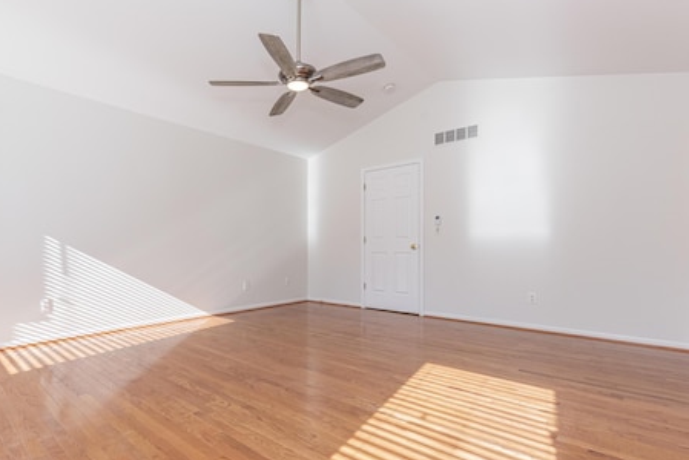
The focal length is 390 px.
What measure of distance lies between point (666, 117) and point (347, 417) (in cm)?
415

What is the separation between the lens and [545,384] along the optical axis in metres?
2.90

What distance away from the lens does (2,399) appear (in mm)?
2168

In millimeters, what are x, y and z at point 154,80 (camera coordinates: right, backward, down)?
(-2017, -3951, -1560)

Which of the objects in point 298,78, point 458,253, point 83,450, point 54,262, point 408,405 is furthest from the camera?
point 458,253

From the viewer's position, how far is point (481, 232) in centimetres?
501

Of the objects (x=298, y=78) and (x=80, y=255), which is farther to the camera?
(x=80, y=255)

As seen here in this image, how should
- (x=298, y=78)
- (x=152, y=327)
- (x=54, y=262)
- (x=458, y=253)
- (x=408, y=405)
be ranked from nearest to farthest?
(x=408, y=405), (x=298, y=78), (x=54, y=262), (x=152, y=327), (x=458, y=253)

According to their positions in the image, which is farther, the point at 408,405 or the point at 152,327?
the point at 152,327

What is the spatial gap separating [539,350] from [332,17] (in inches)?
143

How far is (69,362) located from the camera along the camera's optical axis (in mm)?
2943

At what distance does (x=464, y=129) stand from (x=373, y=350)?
10.1ft

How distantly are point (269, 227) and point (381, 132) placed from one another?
2223 mm

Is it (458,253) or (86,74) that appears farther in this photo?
(458,253)

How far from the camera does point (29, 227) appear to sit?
133 inches

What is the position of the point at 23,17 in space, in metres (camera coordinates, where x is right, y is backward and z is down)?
(-2.50, -2.83, -1.65)

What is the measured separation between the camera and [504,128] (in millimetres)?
4905

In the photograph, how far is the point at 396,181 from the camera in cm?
580

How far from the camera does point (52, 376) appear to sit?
261 centimetres

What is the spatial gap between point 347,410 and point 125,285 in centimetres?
322

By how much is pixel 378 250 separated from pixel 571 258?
95.6 inches

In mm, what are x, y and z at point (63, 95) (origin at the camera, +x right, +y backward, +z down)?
(-2866, -3698, -1359)

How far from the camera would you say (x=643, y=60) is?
12.9 ft
